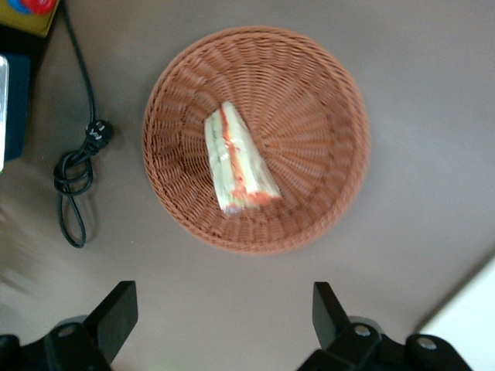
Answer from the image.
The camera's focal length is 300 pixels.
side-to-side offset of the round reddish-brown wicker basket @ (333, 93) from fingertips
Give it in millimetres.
right by 118
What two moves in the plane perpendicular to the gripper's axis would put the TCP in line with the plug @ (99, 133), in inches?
left by 8.1, up by 3.4
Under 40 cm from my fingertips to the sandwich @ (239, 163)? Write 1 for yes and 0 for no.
1
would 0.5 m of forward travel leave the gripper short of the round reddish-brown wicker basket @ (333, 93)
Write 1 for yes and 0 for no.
0
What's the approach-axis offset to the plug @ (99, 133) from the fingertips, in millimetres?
294
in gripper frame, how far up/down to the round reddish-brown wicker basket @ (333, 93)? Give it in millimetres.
up by 135
